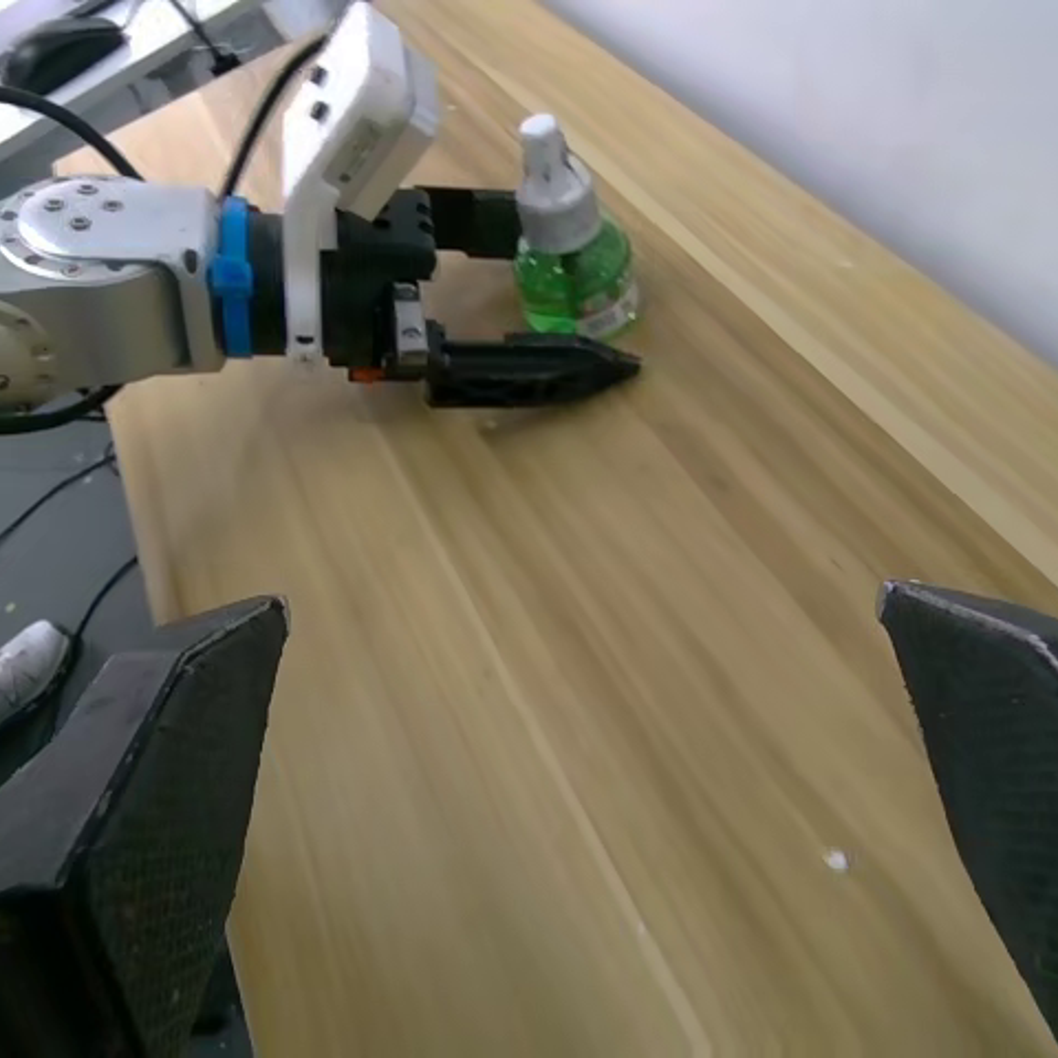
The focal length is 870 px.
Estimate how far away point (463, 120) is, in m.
0.448
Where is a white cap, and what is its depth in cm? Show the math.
Location: (560, 210)
Endpoints: (540, 116), (567, 252)
Apparent size = sqrt((567 - 540)**2 + (252 - 116)**2) = 139 px
Real size ~ 4.7 cm
Distance = focal length * real size / apparent size = 870 * 4.7 / 139 = 29.4 cm
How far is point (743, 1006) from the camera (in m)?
0.195
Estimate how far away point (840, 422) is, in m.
0.277
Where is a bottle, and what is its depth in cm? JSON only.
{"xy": [574, 276], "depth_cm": 32.0}
